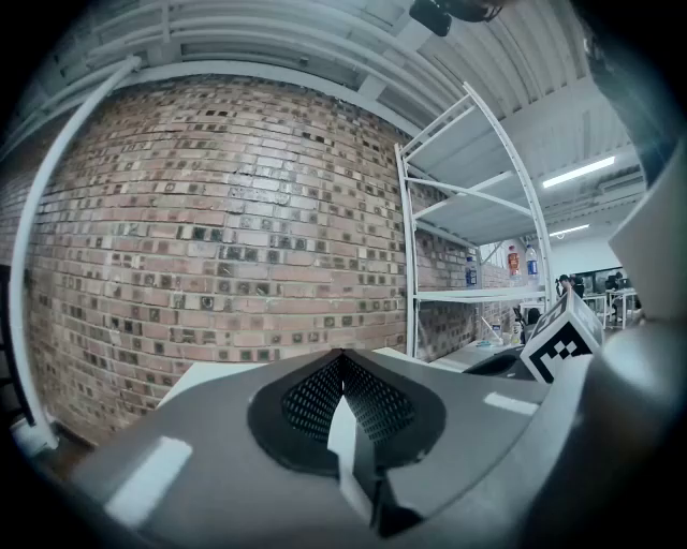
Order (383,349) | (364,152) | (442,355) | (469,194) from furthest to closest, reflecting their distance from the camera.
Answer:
(442,355)
(364,152)
(383,349)
(469,194)

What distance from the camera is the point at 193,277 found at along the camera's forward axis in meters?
0.43

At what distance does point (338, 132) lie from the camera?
0.78 metres

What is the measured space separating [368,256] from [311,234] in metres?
0.28

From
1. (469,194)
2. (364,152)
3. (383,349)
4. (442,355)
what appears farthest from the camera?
(442,355)

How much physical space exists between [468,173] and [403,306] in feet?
3.65

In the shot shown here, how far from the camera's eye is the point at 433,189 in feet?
3.73

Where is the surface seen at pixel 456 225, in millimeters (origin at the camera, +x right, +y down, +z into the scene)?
(731, -302, 902)

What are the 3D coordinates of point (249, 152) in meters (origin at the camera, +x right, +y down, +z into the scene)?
(-0.406, -0.519, 0.549)

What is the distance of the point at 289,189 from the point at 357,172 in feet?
1.31

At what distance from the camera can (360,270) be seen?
711mm

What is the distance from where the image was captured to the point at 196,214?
448 mm

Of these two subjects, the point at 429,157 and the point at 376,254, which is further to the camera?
the point at 429,157

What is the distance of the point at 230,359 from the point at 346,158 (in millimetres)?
1051

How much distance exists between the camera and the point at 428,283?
94.3cm

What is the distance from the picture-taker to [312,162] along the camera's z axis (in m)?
0.68

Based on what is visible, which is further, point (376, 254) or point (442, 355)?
point (442, 355)

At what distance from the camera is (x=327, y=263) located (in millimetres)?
649

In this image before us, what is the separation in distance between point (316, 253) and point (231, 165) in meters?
0.52

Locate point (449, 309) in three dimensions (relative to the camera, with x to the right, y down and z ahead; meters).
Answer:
(0.741, 0.261, 1.005)

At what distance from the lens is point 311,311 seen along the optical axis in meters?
0.59

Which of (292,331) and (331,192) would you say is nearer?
(292,331)

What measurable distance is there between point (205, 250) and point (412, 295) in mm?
889
